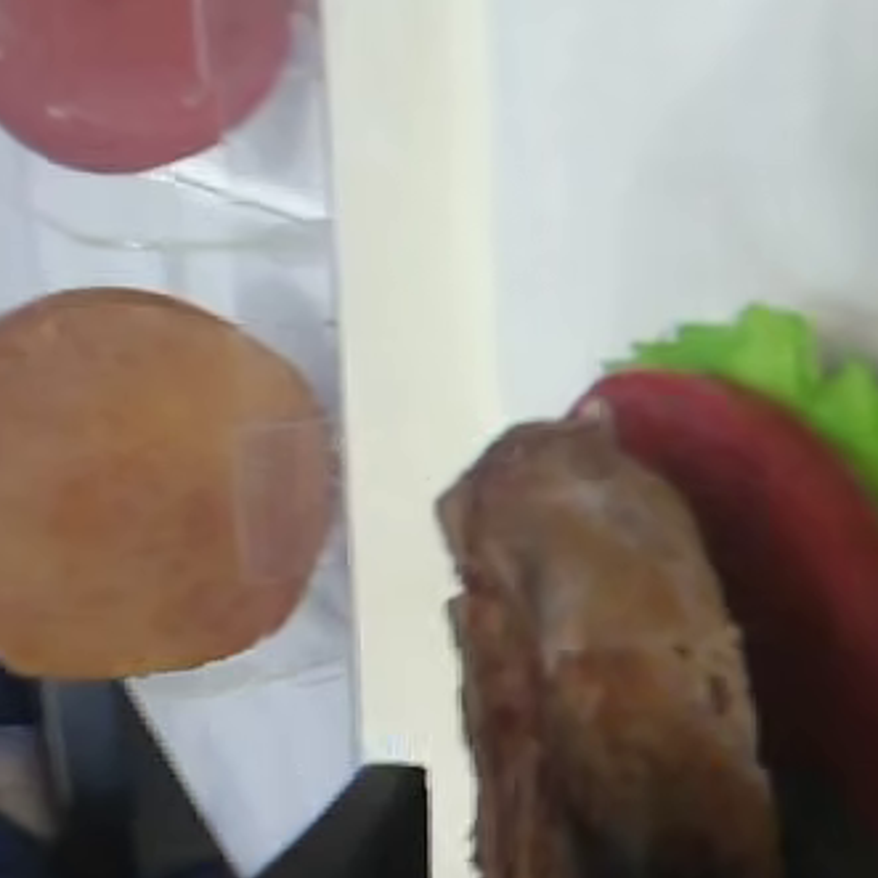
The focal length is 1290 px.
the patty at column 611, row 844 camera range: 10.4 cm.
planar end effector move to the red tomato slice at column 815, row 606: Right 2.1 cm, then up 1.8 cm.
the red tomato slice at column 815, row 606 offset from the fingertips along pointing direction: 1.2 cm.
